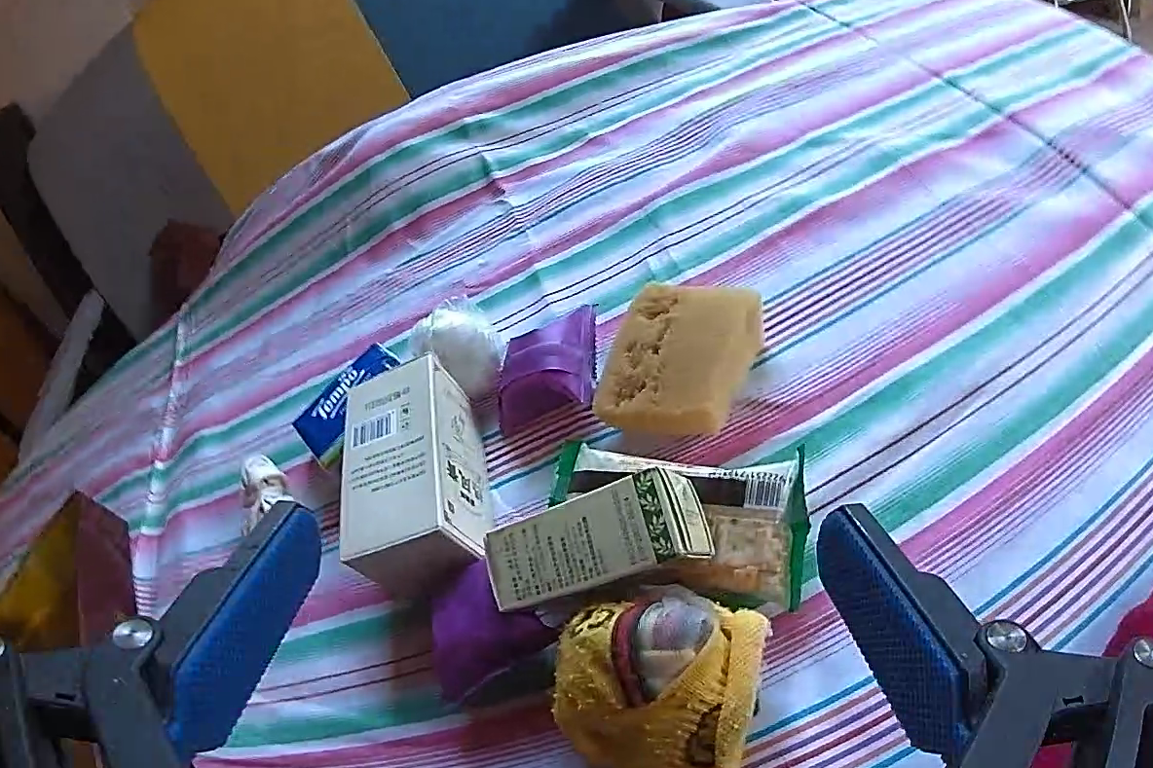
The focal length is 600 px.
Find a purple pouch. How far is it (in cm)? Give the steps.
Position in the image: (546, 370)
Edges: (496, 387), (596, 355)
Apparent span = sqrt((596 - 496)^2 + (387 - 355)^2) = 105 px
True span ≈ 5.0 cm
Depth = focal length * true span / apparent span = 600 * 5.0 / 105 = 28.6 cm
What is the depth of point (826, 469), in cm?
22.0
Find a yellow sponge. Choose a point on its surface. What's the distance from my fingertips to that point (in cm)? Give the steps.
Where the fingertips would meet: at (573, 494), depth ≈ 12.9 cm
Yellow sponge: at (681, 355), depth ≈ 24.8 cm
Ahead = object depth - fingertip depth = 24.8 - 12.9 = 11.9 cm
Right of the fingertips ≈ 4.6 cm
Down from the fingertips ≈ -2.6 cm
Distance = sqrt(ahead^2 + right^2 + down^2) = sqrt(11.9^2 + 4.6^2 + (-2.6)^2) = 13.0 cm
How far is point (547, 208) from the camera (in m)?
0.410
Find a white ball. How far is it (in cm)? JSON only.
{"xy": [462, 343], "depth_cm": 31.0}
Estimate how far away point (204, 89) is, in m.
0.817
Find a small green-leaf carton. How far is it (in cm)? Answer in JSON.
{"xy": [598, 540], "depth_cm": 18.2}
